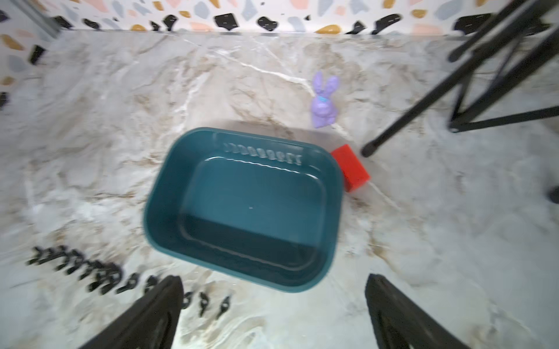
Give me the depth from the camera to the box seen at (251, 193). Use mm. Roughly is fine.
308
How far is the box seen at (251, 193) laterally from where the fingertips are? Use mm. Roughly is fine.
left 40
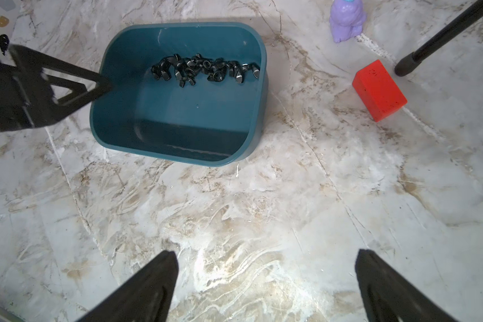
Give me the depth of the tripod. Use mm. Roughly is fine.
181
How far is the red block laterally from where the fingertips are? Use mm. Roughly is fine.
right 123
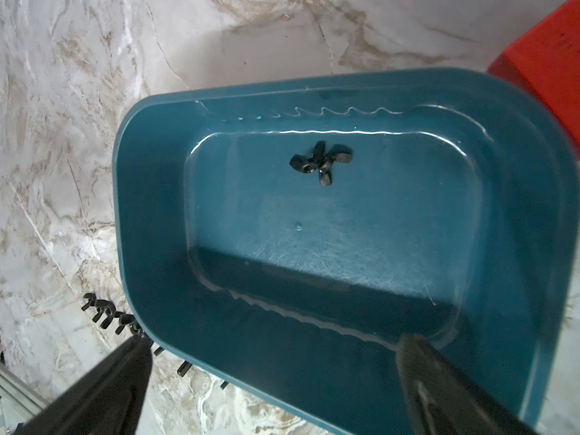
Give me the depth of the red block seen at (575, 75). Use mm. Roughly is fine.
107
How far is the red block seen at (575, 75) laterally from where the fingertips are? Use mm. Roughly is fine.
right 121
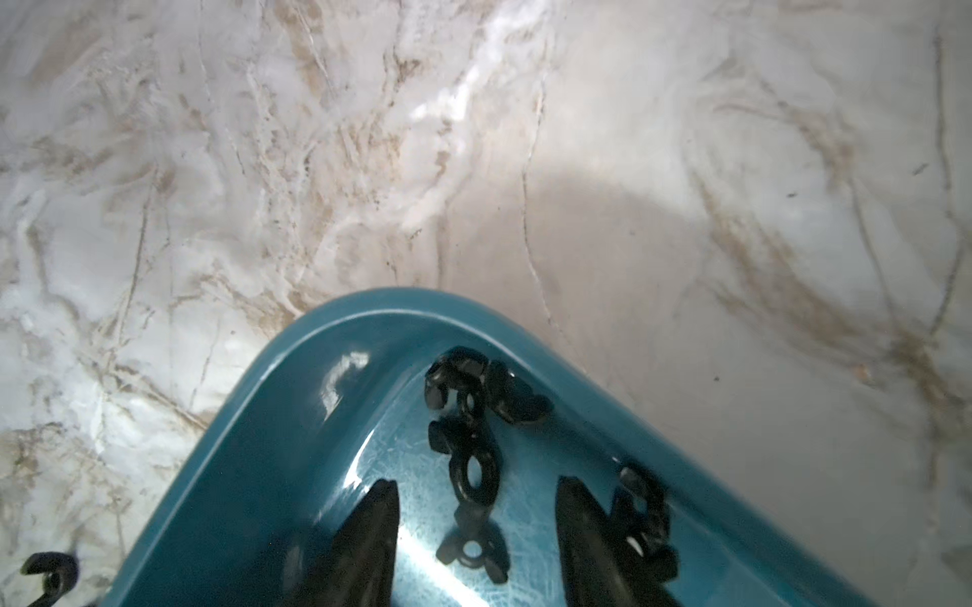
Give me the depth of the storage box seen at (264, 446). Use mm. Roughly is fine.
93
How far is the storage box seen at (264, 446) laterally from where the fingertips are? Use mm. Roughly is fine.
left 60
